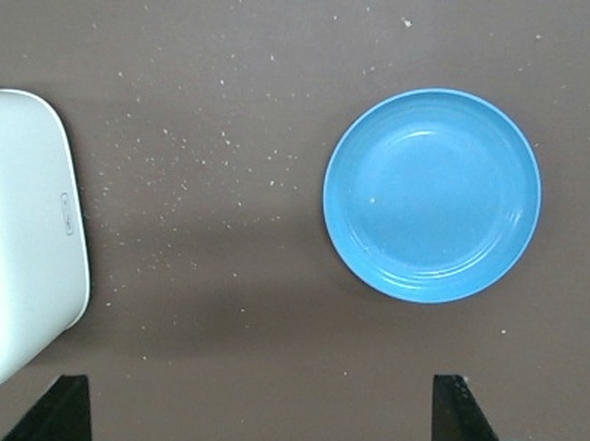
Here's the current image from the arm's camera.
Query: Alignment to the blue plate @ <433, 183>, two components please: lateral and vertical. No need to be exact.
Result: right by 13 cm / up by 1 cm
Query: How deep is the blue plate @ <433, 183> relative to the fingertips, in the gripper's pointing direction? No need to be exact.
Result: around 38 cm
